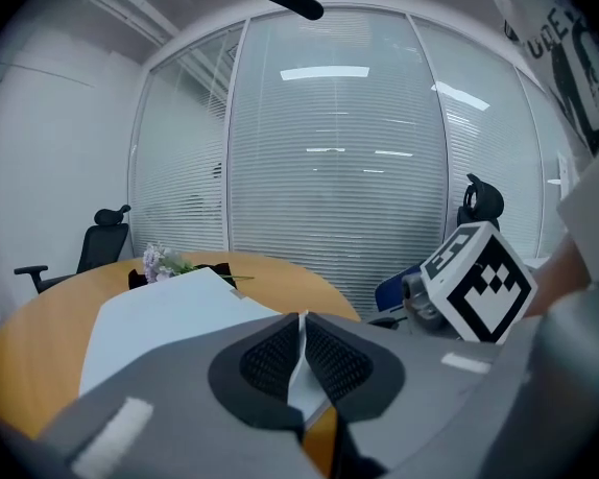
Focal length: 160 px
### Depth comparison between the spot at pixel (376, 154) and the spot at pixel (191, 213): which is farther?
the spot at pixel (191, 213)

### Report the depth value at the spot at pixel (197, 195).
30.6 in

### What's the z-distance of the spot at pixel (280, 123) from the camera?
25.4 in

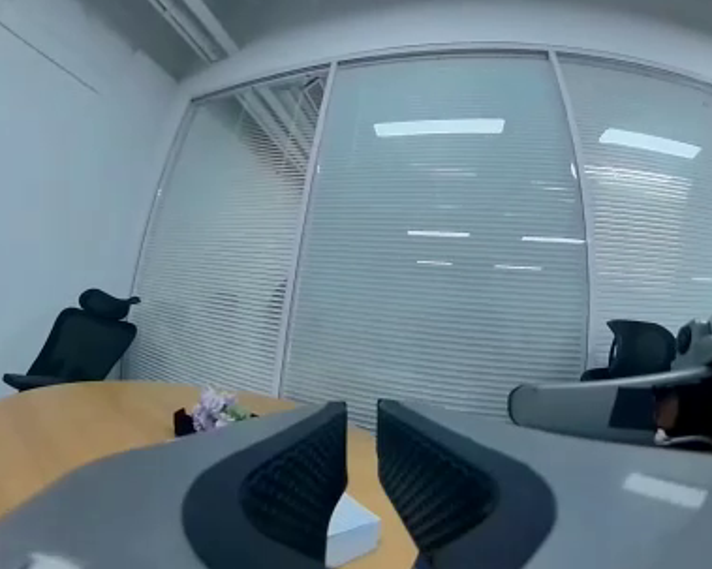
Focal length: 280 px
### Report the depth value at the spot at pixel (263, 299).
45.2 in

### What's the z-distance of the spot at pixel (417, 230) from the camera?
40.2 in

